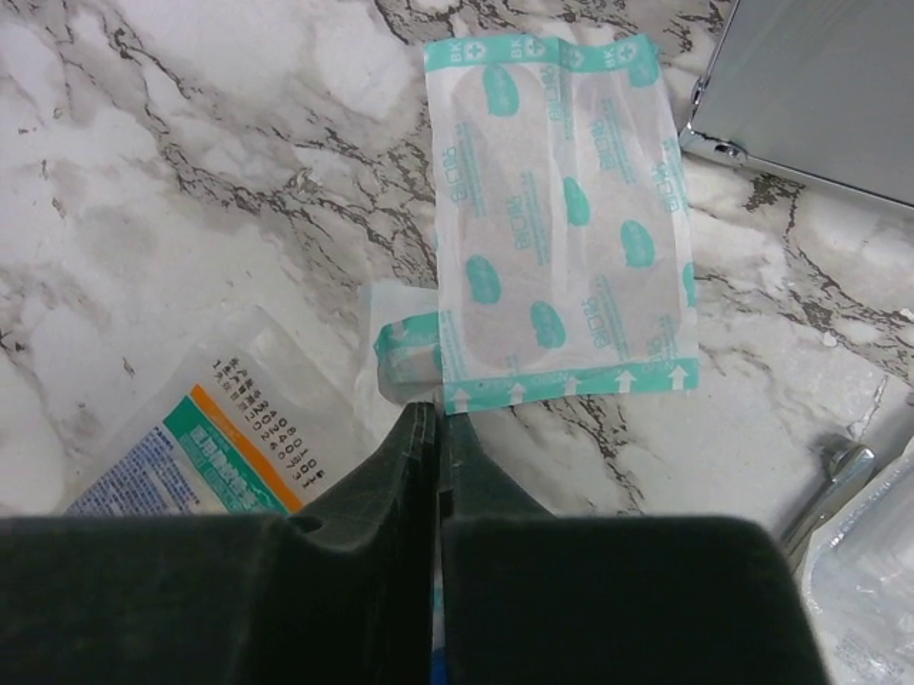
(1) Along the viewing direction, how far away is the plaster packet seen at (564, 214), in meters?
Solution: It's roughly 0.141 meters from the lens.
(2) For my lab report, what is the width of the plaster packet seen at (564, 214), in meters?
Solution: Something like 0.062 meters.
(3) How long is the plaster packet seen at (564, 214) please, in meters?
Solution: Around 0.089 meters long.
